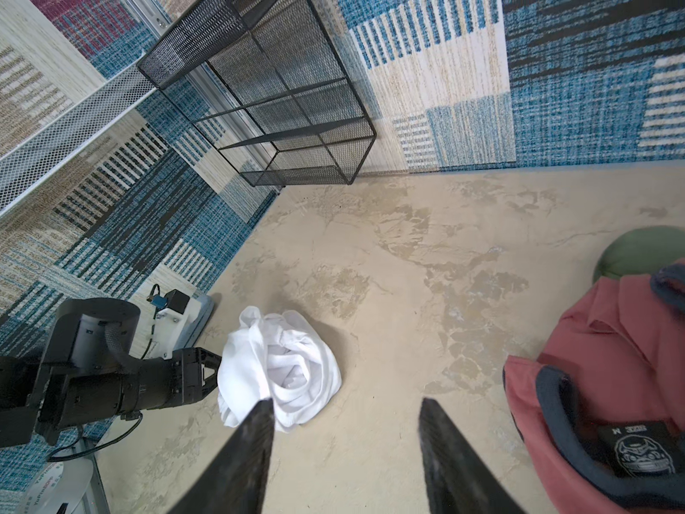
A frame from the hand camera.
- What lateral correction lines the TCP up with the black label at 638,449 in centimeters?
- Right: 18.8 cm.
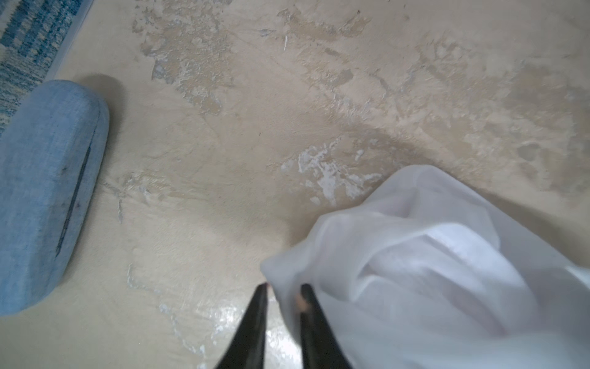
- What lateral correction lines the TCP up with the blue fabric case at 48,191 in centimeters?
- Left: 15.7 cm.
